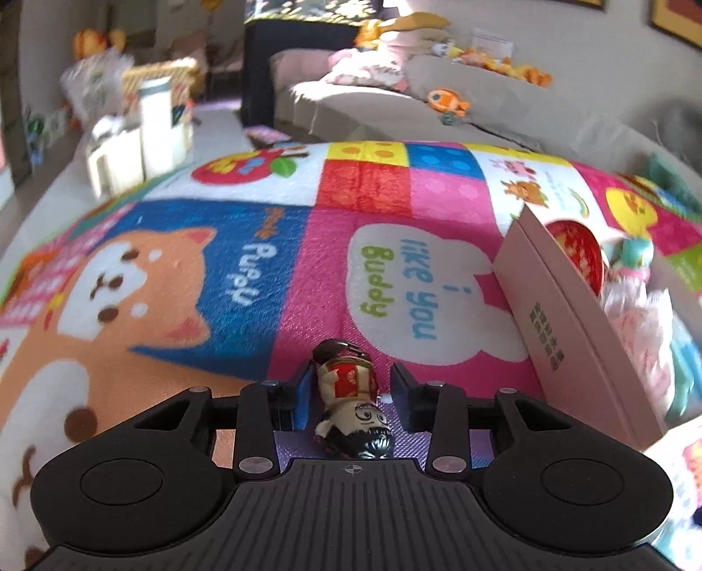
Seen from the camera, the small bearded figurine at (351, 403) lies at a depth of 4.7 inches.
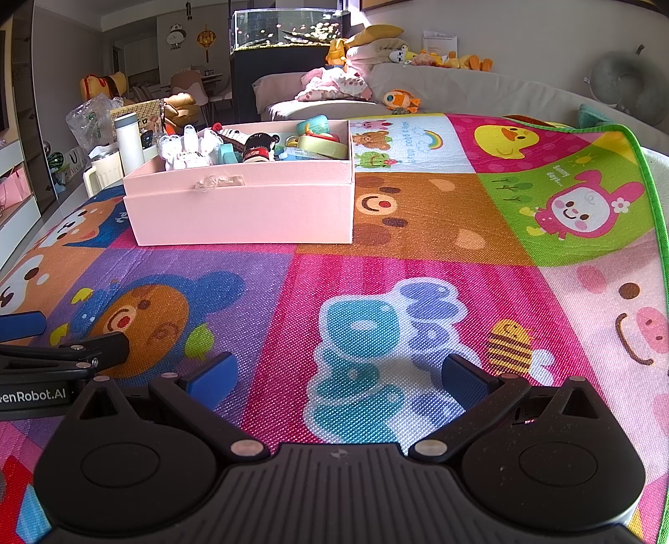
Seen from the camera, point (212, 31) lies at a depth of 135.8 inches.
